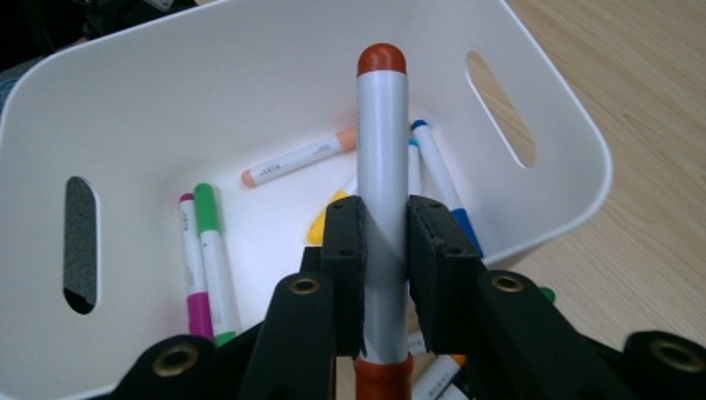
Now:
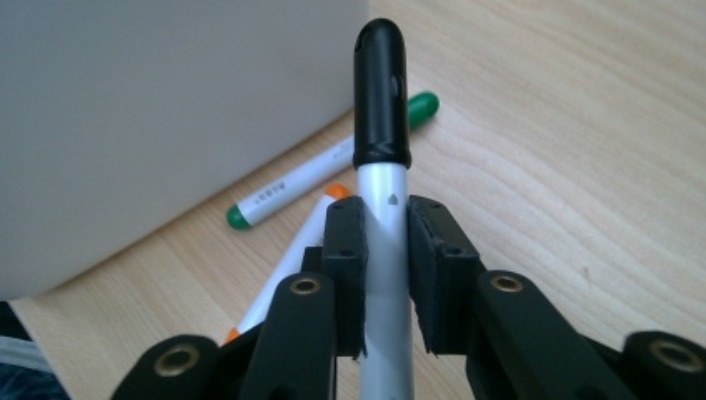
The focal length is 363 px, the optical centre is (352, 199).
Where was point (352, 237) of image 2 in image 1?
on the gripper
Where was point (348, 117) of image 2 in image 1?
hidden
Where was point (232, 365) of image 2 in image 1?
on the gripper
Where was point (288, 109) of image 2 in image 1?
hidden
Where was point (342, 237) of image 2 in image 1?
on the gripper
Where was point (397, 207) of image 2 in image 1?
moved
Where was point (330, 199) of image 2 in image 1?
[455, 363]
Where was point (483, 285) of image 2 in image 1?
on the gripper
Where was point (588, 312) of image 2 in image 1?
out of view
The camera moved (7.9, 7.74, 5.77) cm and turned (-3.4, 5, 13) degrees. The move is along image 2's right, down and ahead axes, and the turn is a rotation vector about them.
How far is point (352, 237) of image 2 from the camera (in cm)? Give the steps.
Match in image 1: it moves with the camera, so can't triangulate
Depth ≈ 8.4 cm
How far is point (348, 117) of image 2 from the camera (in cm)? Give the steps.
Match in image 1: hidden, so can't triangulate
Depth ≈ 21.9 cm
